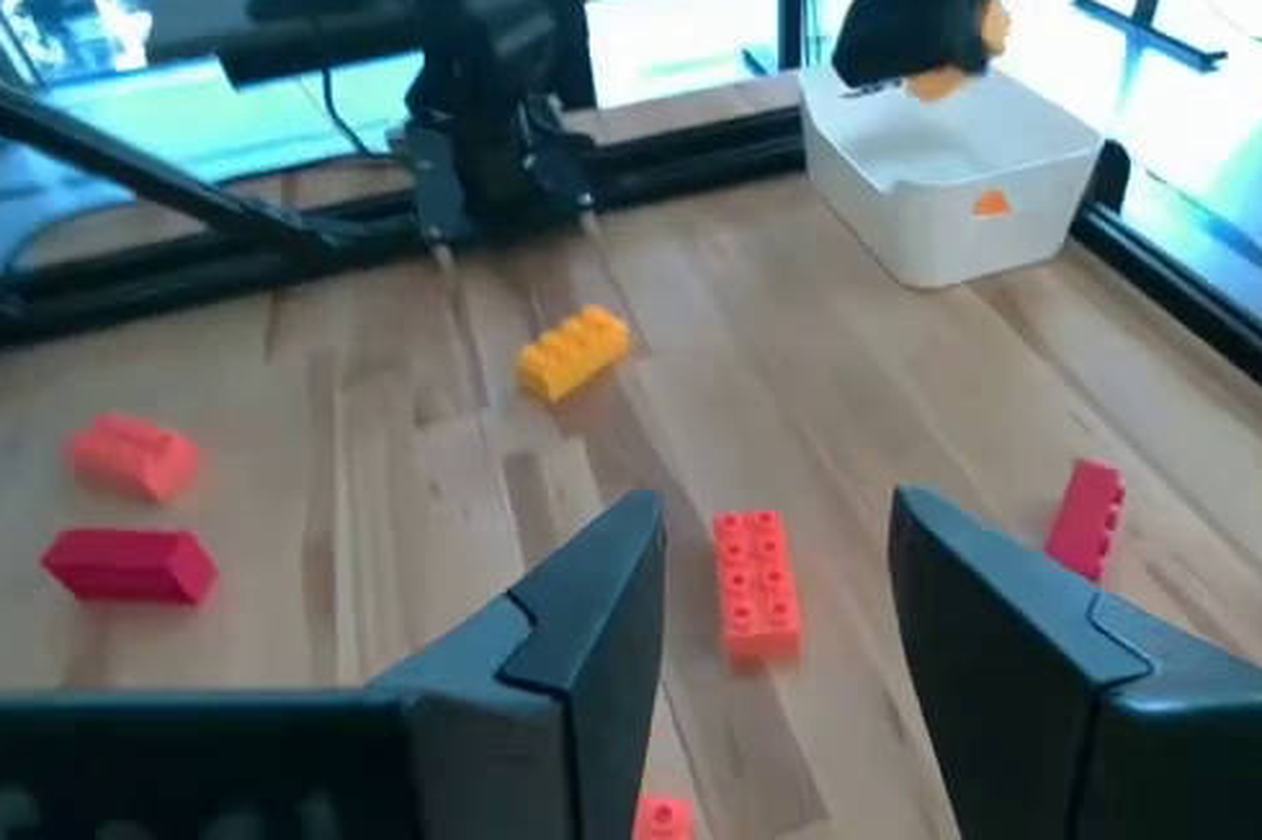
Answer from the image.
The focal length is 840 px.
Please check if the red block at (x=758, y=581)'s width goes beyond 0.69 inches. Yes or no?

yes

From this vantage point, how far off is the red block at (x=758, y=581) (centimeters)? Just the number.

36.2

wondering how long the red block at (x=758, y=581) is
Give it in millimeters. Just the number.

68

